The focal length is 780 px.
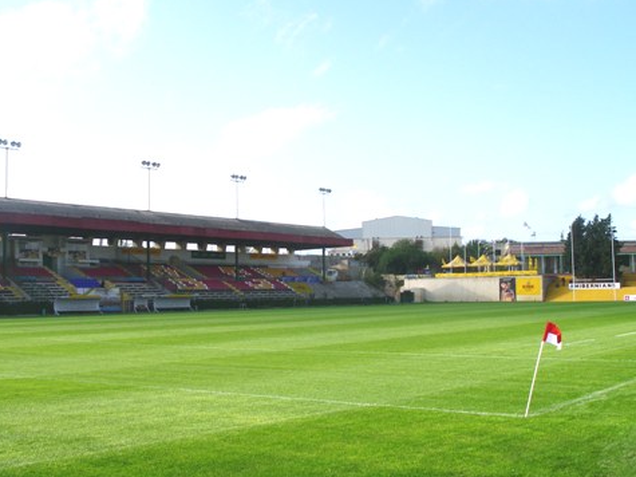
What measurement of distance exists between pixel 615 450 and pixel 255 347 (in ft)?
52.6

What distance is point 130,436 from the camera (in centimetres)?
949

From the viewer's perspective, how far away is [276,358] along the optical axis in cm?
2019

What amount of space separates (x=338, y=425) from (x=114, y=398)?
178 inches

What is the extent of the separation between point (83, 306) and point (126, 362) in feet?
141

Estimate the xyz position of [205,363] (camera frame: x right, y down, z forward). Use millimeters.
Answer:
(-2717, 3025, 18800)

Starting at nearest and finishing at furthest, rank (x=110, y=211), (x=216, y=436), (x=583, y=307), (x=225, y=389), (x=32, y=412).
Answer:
1. (x=216, y=436)
2. (x=32, y=412)
3. (x=225, y=389)
4. (x=583, y=307)
5. (x=110, y=211)

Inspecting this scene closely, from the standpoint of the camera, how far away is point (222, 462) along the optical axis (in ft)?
26.3

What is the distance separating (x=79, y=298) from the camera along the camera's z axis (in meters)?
60.0

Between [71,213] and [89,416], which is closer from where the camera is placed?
[89,416]

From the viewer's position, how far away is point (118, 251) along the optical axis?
76356mm

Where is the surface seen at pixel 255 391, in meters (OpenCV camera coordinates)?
(-1.10, 2.67, 13.59)

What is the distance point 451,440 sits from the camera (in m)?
9.16

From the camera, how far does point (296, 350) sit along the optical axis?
74.4 feet

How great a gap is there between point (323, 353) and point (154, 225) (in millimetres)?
49359

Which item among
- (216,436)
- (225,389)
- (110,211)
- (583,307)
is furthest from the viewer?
(110,211)

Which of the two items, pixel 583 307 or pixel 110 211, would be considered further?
pixel 110 211

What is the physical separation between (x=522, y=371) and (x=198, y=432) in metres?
8.67

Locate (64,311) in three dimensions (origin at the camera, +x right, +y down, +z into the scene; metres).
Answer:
(-18.83, 5.43, 57.54)

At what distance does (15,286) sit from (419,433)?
182 feet

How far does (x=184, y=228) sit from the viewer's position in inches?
2821

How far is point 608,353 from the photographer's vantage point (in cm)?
2046

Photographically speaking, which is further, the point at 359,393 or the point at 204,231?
the point at 204,231
